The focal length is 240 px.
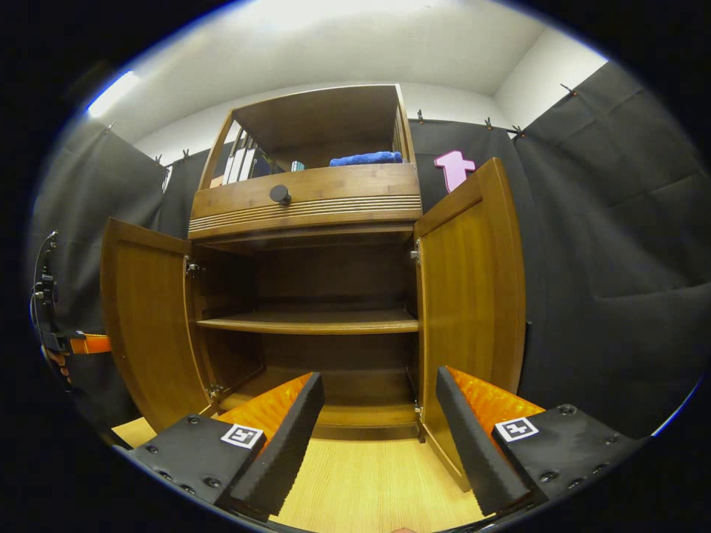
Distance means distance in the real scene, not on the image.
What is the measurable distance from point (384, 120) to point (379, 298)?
76.5 cm

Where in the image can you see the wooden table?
(357, 488)

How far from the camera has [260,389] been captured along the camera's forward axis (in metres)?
0.625

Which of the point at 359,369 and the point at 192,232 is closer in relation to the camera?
the point at 192,232

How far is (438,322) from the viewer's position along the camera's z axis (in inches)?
14.64

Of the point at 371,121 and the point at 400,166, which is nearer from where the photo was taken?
the point at 400,166

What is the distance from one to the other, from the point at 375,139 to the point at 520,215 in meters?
0.734

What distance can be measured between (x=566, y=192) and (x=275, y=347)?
140.6 centimetres

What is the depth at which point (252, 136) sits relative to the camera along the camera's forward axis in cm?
76.0

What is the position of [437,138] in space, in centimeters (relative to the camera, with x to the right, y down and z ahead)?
(38.3, -71.2, 95.7)

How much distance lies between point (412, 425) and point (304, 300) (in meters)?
0.589

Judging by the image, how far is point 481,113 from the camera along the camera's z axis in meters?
1.661

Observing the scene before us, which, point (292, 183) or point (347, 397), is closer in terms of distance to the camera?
point (292, 183)

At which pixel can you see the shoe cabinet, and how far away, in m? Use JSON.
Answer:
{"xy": [312, 296], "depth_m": 0.841}

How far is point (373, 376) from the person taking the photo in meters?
0.787

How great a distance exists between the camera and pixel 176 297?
445mm

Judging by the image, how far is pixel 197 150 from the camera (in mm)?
973

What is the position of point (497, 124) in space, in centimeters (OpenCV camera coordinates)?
(79.3, -94.7, 96.2)

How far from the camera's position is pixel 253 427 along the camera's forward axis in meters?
0.074
